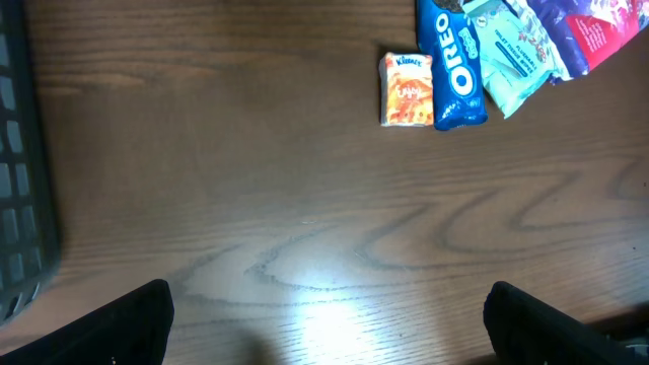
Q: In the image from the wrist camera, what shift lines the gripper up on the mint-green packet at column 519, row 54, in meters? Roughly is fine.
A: Right by 0.20 metres, up by 0.04 metres
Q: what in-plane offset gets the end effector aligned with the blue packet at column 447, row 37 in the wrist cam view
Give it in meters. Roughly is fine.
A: Right by 0.13 metres, up by 0.06 metres
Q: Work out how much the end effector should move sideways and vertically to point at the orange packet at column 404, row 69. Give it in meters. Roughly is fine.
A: Right by 0.08 metres, up by 0.03 metres
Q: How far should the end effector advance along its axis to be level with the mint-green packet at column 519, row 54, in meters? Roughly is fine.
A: 0.30 metres
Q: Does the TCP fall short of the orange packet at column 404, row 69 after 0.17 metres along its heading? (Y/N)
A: Y
